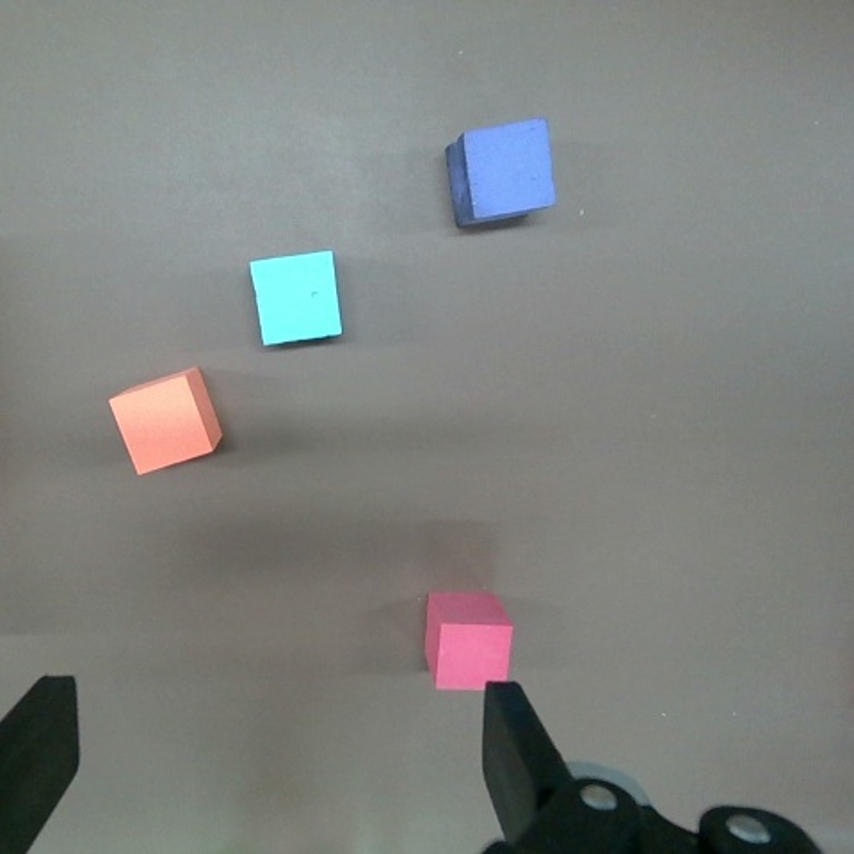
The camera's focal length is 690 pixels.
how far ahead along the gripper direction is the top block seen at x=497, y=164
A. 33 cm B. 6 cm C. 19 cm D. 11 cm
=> A
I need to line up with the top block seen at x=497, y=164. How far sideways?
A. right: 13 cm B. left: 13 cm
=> A
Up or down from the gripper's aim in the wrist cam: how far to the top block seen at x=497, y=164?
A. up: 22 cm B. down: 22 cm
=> A
